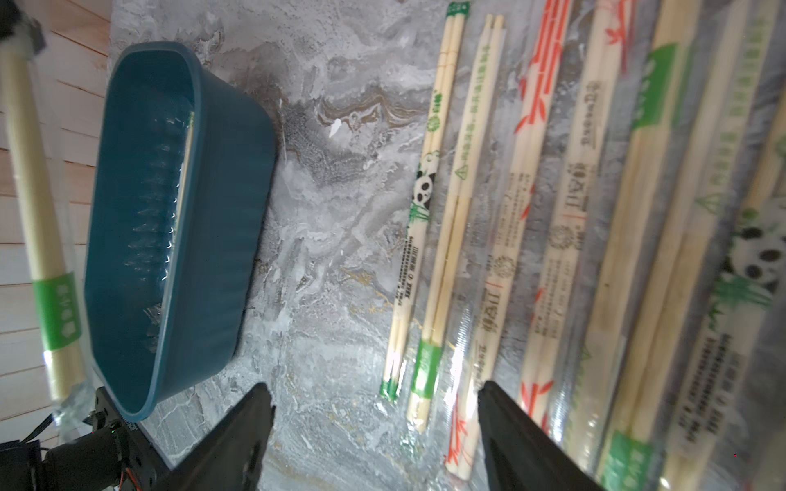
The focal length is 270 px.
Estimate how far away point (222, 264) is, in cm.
19.2
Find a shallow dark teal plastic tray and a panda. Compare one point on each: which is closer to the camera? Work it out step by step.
Shallow dark teal plastic tray: at (178, 348), depth ≈ 17.8 cm
Panda: at (424, 183), depth ≈ 14.7 cm
Depths: 14.7 < 17.8
Closer to the camera: panda
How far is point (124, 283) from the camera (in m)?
0.268
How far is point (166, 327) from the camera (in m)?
0.167
